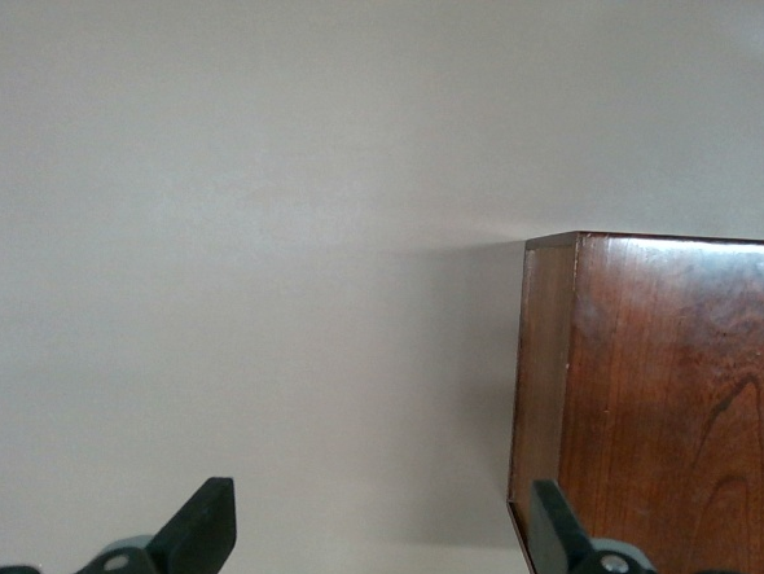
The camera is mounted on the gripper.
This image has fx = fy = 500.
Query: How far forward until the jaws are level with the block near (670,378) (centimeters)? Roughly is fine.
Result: 26 cm.
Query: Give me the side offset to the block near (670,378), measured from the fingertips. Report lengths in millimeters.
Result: 229 mm to the right.
